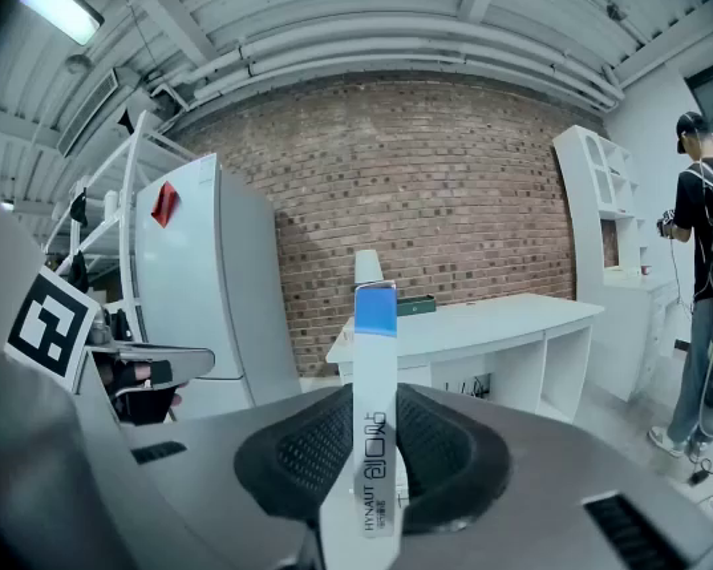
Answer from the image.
Measured from the camera, the point at (284,296) is 131cm away.
The point at (413,102) lies at roughly 115cm from the camera.
The point at (234,372) is at a depth of 70cm.
The image puts the point at (351,262) at a depth of 127cm.
From the lens, the point at (317,360) is about 133cm away.
From the point at (317,360) to the point at (413,102) it is 200cm.
The camera is separated from the point at (453,98) by 112cm.
